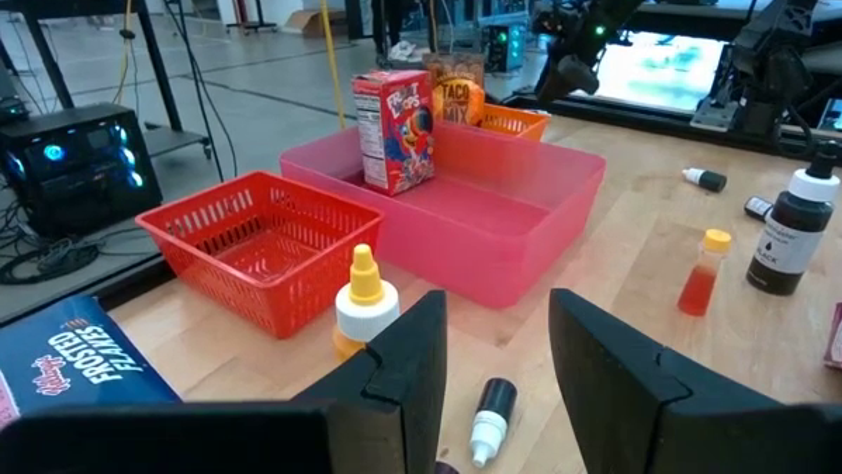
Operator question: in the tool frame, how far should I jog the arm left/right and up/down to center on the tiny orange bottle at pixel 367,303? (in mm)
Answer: It's 46 millimetres to the left and 40 millimetres down.
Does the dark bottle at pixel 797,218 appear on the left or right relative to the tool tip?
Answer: Right, as far as I can tell.
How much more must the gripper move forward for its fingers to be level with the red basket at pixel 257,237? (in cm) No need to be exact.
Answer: Something like 28 centimetres.
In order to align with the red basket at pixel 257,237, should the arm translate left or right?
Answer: Going by the photo, left.
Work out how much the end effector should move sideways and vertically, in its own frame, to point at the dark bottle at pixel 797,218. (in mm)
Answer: The in-plane displacement from the gripper axis to the dark bottle at pixel 797,218 amounts to 237 millimetres to the right and 51 millimetres down.
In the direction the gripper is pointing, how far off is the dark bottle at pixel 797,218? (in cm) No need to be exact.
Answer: Approx. 21 centimetres.
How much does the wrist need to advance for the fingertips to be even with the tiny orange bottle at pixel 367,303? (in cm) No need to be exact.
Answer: 7 centimetres or so.
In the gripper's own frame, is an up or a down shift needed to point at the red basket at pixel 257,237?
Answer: In the gripper frame, the vertical direction toward the red basket at pixel 257,237 is down.
